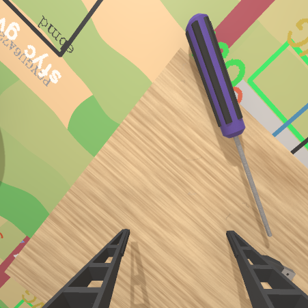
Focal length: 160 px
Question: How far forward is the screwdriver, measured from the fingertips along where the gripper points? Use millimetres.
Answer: Approximately 12 millimetres

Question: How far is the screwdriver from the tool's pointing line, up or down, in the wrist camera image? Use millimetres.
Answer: 107 millimetres up

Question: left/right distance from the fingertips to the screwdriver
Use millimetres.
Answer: 25 millimetres to the right

